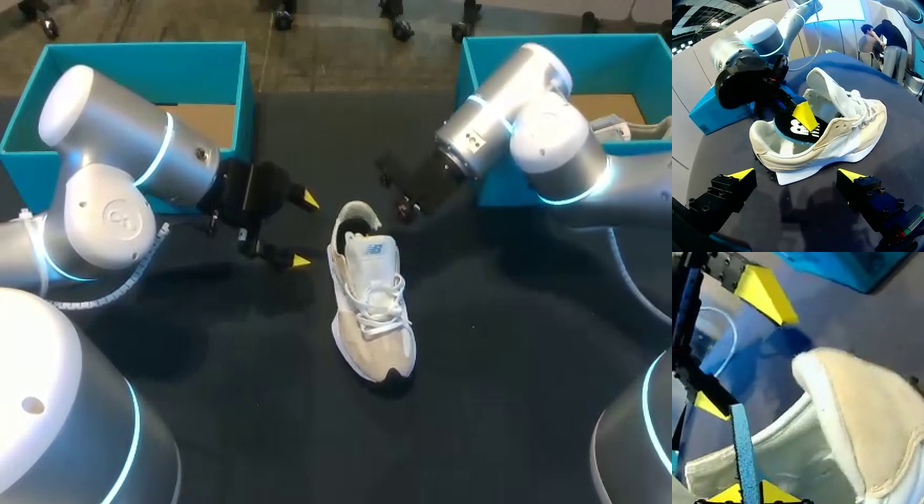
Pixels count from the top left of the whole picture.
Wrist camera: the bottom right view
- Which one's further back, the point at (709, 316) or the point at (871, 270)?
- The point at (709, 316)
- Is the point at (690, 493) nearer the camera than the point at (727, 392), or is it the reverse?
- The point at (690, 493)
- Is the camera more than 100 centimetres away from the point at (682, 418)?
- No
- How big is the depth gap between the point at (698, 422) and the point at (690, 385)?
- 33.7 centimetres
